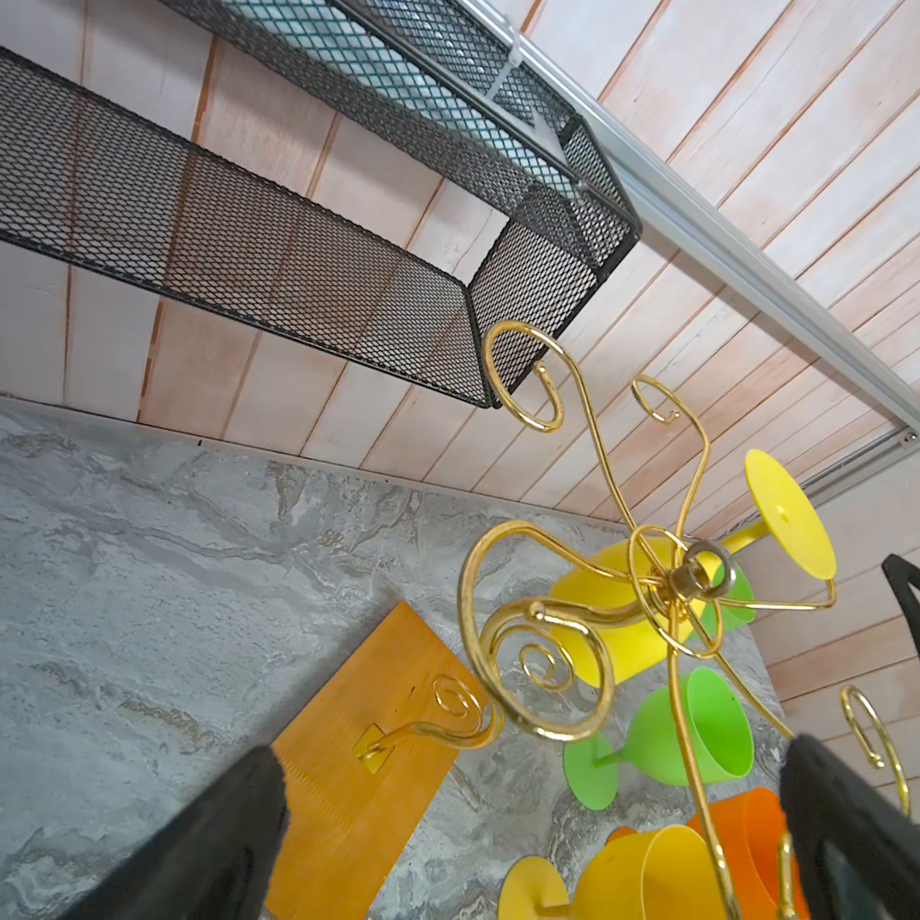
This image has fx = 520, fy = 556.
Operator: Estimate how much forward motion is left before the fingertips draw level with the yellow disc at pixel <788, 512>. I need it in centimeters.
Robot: 17.8 cm.
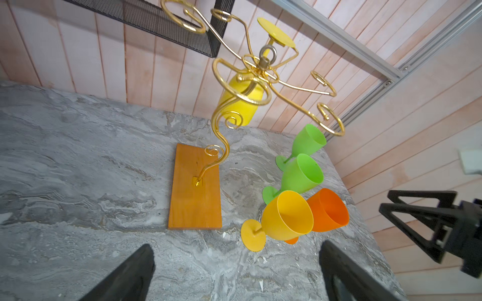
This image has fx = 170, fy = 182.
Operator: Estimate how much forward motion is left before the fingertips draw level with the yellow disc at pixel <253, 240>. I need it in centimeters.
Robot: 22.1 cm.
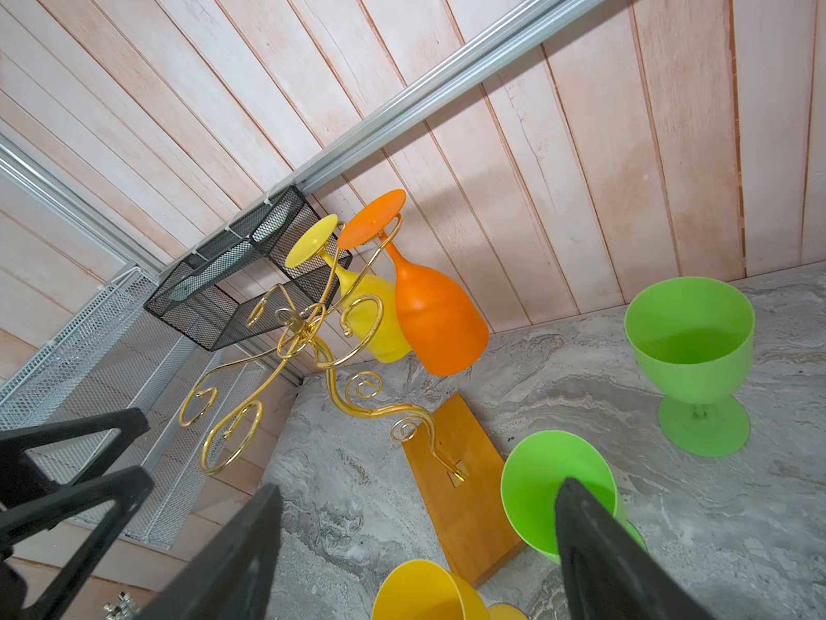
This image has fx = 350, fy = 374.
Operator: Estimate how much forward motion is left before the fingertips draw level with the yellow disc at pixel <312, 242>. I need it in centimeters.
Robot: 30.6 cm.
